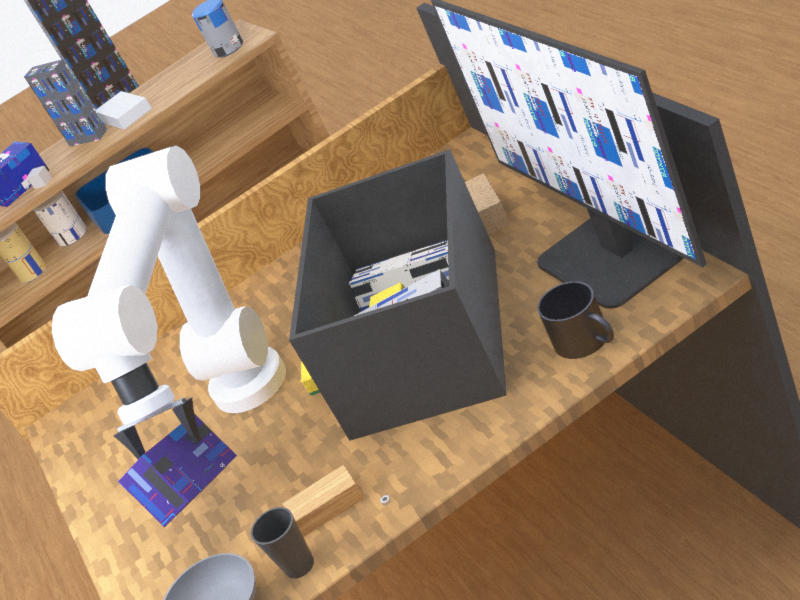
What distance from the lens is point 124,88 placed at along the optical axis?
4936 mm

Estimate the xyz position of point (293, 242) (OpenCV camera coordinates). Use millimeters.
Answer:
(-211, -114, 2423)

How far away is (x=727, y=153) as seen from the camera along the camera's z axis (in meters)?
1.718

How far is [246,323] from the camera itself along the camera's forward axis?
2040mm

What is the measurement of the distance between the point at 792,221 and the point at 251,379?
152.0cm

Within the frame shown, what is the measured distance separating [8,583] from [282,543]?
5.470ft

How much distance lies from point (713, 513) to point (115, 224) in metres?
1.282

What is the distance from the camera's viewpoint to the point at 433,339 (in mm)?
1787

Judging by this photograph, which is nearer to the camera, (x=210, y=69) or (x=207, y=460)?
(x=207, y=460)

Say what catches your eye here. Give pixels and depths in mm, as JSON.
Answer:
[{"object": "box", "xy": [176, 471], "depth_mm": 1761}, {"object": "mug", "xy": [578, 328], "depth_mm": 1816}]

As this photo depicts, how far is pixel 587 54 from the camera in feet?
5.363

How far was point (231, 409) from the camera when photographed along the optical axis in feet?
6.815

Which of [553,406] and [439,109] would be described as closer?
[553,406]

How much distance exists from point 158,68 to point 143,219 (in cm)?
367.3

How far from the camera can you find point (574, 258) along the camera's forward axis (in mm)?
2026

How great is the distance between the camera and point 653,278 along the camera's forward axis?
1913mm

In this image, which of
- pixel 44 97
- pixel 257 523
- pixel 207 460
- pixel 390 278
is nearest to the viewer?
pixel 257 523

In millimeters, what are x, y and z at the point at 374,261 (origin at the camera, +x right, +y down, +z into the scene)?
(-45, -68, 2161)
